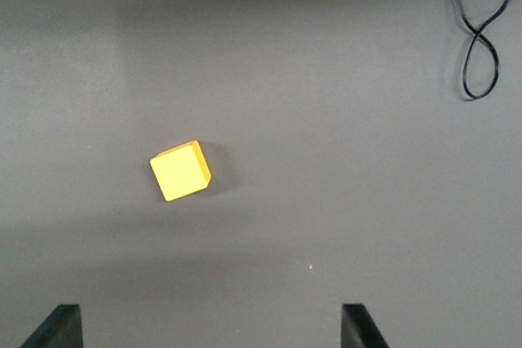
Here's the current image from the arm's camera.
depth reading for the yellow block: 0.489 metres
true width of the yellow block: 0.056 metres
